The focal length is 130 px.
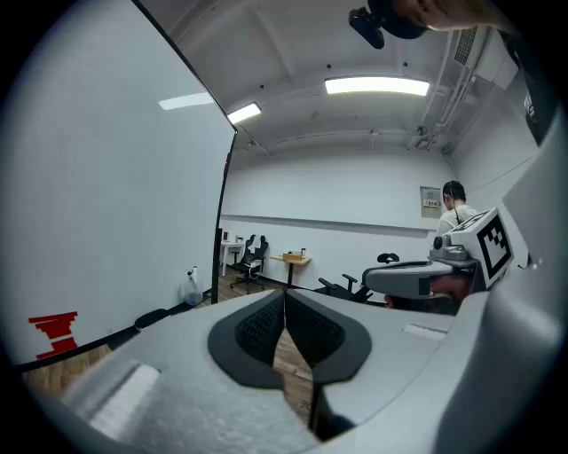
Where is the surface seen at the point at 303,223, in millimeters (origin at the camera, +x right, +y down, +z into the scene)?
(409, 4, 2671)

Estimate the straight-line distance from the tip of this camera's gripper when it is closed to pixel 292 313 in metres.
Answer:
0.024

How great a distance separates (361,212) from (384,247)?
0.765 metres

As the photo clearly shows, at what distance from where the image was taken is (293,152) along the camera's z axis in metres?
2.873

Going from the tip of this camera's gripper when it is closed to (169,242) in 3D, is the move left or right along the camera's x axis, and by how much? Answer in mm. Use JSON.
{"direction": "left", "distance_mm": 400}

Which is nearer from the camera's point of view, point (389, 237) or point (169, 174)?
point (169, 174)

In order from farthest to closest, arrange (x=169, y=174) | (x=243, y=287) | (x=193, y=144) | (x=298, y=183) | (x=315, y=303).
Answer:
(x=298, y=183) → (x=243, y=287) → (x=193, y=144) → (x=169, y=174) → (x=315, y=303)

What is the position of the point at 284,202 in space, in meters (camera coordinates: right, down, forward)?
(0.017, -0.456, 2.851)

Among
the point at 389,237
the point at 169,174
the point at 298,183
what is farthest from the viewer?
the point at 298,183

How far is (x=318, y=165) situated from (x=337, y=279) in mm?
2316

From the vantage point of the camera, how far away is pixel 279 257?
2.393m

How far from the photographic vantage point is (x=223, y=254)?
3303 mm

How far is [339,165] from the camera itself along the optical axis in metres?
2.436

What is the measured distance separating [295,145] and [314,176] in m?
0.874

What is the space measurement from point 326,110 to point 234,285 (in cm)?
363.3

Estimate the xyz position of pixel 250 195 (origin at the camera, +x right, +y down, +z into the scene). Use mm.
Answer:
(-821, -705, 3243)

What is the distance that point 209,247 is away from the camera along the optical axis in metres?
0.599

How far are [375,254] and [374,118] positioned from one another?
243.2 centimetres

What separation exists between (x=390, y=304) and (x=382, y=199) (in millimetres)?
2589

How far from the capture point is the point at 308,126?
228.1cm

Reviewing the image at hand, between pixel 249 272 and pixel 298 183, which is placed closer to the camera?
pixel 249 272

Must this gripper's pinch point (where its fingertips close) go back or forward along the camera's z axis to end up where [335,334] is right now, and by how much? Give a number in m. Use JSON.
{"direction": "back", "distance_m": 0.056}

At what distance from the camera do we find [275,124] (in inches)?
91.14

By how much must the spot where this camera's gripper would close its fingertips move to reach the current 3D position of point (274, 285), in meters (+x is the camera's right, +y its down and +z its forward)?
(-0.194, 1.246, 2.517)

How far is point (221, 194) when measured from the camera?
2.128 ft

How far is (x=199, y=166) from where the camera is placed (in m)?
0.471

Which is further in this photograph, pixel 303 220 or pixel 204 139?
pixel 303 220
